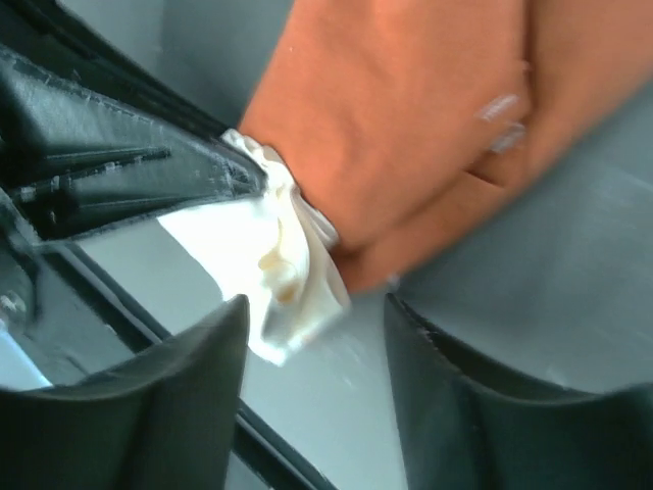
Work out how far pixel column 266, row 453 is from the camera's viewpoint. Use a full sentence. From the viewpoint of this photo, pixel column 266, row 453 is 9.1 in away.
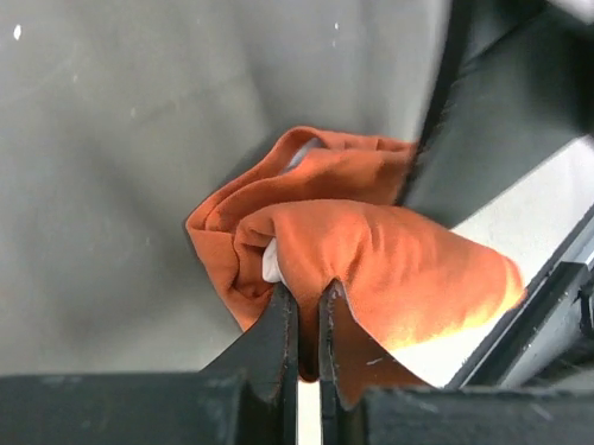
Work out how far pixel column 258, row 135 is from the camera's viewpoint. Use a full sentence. From the viewpoint of this photo, pixel column 258, row 135 is 6.0 in away.
